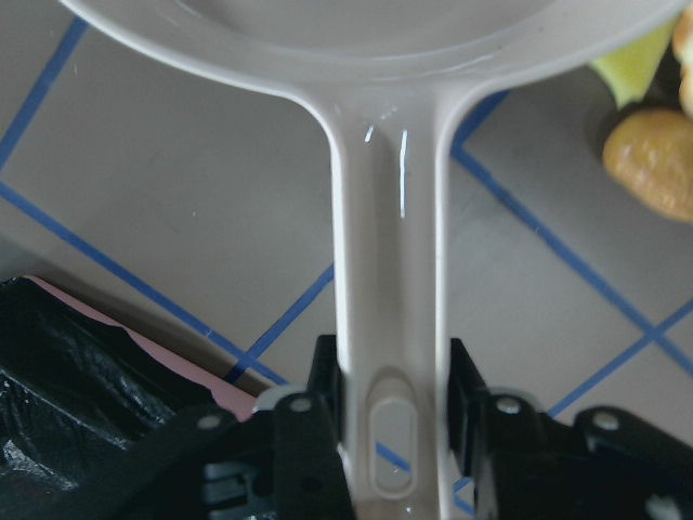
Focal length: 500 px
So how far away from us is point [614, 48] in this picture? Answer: 125 millimeters
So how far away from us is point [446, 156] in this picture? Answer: 129 millimeters
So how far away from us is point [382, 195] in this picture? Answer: 135 millimeters
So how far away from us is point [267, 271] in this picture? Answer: 382 millimeters
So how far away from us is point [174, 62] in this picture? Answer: 124 millimeters
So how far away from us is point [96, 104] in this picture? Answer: 344 millimeters
